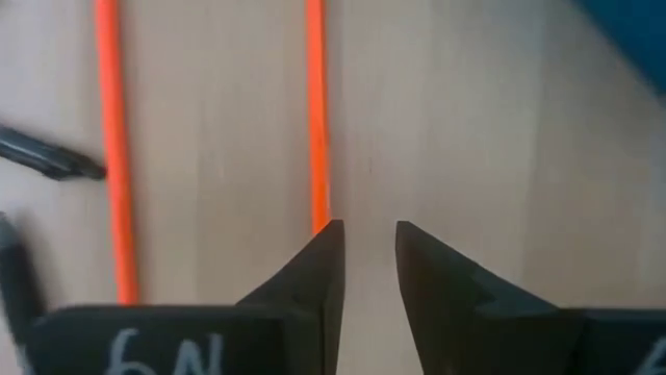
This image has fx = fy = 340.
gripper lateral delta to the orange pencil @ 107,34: left: 10.1 cm
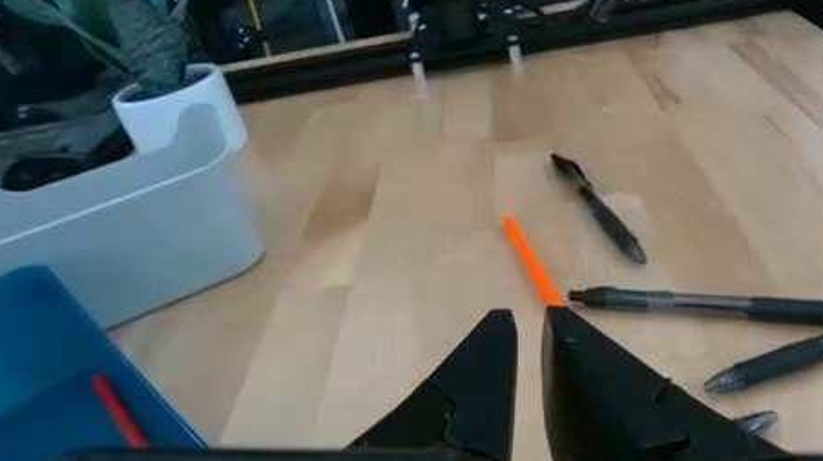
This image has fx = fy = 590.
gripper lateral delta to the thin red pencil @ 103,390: left: 21.0 cm
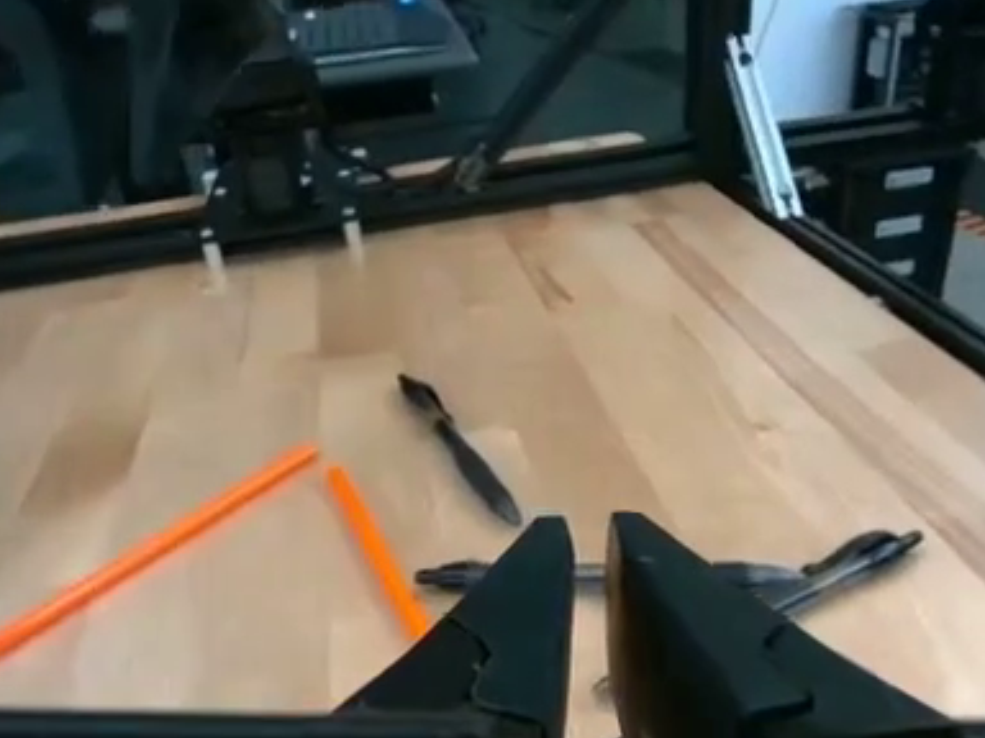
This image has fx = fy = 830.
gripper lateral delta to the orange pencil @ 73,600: left: 18.5 cm
